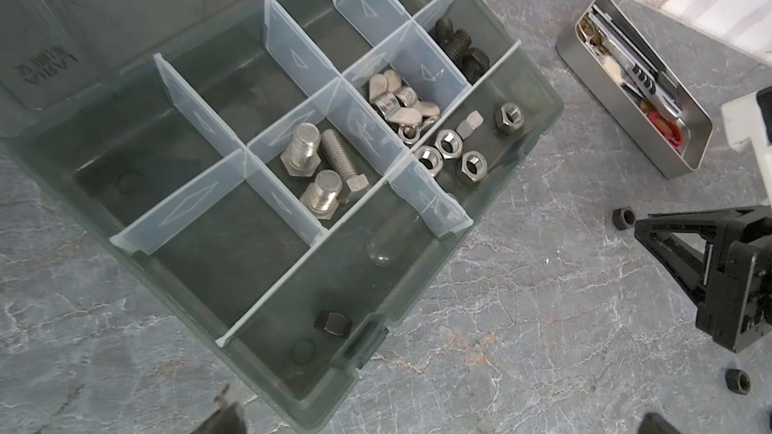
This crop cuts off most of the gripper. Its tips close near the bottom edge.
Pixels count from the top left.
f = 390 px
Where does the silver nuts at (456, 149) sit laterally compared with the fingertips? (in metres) That's 0.020 m to the right.
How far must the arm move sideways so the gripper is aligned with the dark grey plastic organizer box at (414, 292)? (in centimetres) 1.2 cm to the left, approximately.
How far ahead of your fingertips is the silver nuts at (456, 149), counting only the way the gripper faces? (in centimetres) About 24.8 cm.
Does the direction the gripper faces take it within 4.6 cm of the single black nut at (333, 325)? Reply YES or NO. NO
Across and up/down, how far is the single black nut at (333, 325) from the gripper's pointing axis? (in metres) It's 0.062 m to the left and 0.085 m down.
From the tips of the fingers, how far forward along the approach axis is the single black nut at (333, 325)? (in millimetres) Looks like 126 mm.
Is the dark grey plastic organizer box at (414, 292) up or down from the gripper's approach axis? Move down.
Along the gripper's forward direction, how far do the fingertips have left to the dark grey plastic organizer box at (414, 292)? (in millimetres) Roughly 139 mm ahead of the tips.
